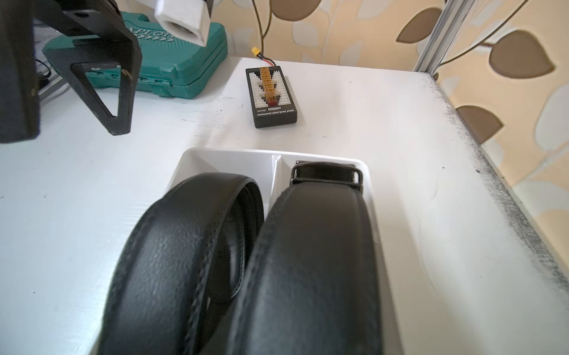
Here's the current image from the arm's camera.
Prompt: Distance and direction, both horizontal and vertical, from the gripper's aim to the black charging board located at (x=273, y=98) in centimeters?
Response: Left 2.3 cm, up 4.8 cm.

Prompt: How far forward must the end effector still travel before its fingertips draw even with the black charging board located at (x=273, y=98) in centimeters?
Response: Approx. 28.3 cm.

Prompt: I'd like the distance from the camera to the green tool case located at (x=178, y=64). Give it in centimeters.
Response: Approx. 32.0 cm.

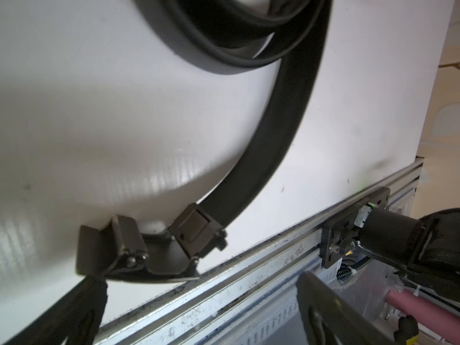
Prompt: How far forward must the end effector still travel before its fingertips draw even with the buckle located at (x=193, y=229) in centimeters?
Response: Approx. 3.6 cm.

